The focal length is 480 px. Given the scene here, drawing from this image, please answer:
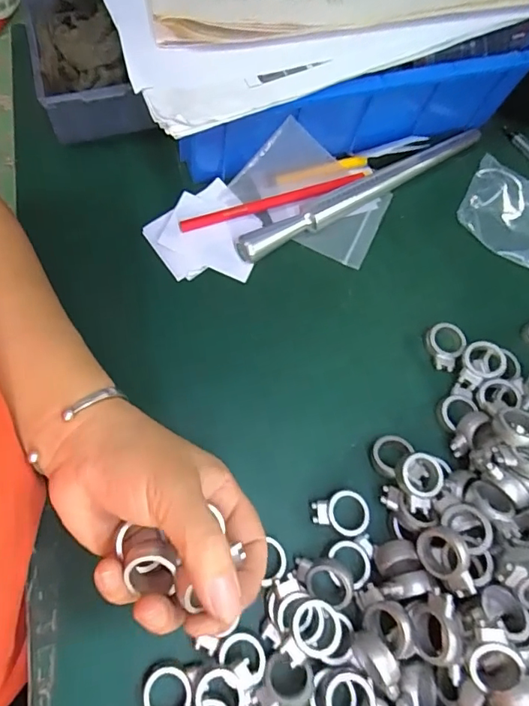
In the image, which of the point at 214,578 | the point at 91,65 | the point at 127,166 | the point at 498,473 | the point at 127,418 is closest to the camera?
the point at 214,578

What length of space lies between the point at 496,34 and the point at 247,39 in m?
0.176

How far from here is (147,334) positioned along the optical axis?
34.7 cm

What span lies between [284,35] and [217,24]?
4.7 cm

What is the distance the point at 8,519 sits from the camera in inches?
9.32

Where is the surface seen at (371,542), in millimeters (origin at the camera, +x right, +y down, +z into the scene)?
(61, 110, 316)

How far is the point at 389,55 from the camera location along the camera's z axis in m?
0.322

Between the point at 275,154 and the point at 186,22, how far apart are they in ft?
0.361

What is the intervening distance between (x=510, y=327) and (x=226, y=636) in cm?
28.7

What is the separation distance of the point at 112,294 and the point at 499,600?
306mm

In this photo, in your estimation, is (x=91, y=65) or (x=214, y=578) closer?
(x=214, y=578)

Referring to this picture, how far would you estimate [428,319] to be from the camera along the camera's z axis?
0.373 m

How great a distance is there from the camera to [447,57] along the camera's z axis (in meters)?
0.335

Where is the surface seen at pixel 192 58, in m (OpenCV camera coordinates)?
(-0.052, -0.208, 0.310)

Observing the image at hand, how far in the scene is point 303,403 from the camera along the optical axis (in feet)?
1.128

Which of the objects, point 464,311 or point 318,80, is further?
point 464,311

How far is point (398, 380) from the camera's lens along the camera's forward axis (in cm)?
35.9

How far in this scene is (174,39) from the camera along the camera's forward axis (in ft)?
1.002

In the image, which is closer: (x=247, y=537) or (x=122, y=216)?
(x=247, y=537)

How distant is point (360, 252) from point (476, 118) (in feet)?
0.535

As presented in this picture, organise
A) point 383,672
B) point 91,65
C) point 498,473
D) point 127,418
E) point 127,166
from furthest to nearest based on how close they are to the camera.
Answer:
point 127,166 > point 91,65 > point 498,473 > point 383,672 > point 127,418

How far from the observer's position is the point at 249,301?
0.362 meters

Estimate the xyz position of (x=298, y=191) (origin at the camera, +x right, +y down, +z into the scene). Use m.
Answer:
(0.024, -0.135, 0.384)
